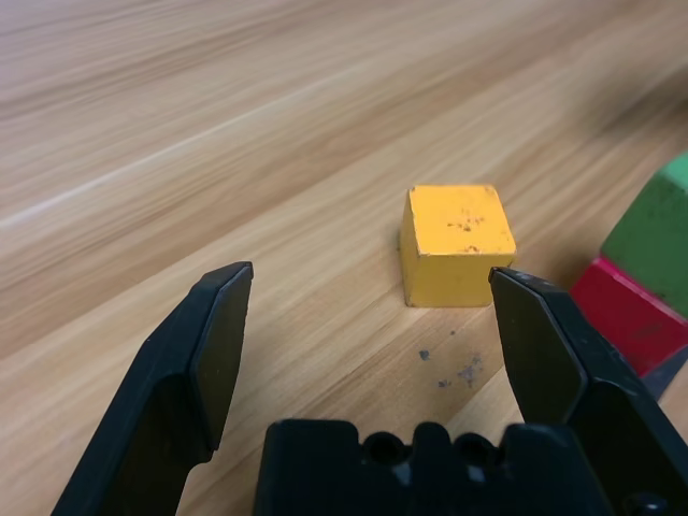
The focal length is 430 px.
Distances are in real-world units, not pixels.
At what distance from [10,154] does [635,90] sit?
0.438 metres

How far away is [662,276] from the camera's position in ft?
0.465

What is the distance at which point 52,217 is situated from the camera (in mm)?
228

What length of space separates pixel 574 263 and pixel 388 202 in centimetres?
10.0

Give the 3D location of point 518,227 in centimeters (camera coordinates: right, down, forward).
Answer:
(9.3, -1.8, 22.4)

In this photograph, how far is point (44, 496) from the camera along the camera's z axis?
5.61 inches

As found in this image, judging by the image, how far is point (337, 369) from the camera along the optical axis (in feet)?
0.567

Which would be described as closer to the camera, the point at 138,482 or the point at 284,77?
the point at 138,482

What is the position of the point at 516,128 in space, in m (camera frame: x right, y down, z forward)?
(0.116, -0.090, 0.282)

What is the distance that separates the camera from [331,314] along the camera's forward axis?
0.190 metres

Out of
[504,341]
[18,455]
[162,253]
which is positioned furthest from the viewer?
[162,253]

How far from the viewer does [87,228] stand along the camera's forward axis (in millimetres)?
223

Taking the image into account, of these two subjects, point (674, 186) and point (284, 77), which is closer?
point (674, 186)

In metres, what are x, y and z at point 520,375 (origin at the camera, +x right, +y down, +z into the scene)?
(0.043, 0.028, 0.103)

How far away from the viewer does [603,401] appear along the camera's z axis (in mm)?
76

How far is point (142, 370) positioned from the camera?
76mm

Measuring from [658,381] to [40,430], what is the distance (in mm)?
242

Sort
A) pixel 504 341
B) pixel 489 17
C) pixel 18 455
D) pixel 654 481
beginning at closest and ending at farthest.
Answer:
pixel 654 481
pixel 504 341
pixel 18 455
pixel 489 17

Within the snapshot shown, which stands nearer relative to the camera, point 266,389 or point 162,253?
point 266,389

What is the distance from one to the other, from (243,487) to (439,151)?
213mm

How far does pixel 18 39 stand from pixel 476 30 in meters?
0.410

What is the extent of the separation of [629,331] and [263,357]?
0.144 m

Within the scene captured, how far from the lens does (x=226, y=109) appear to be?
0.974 ft
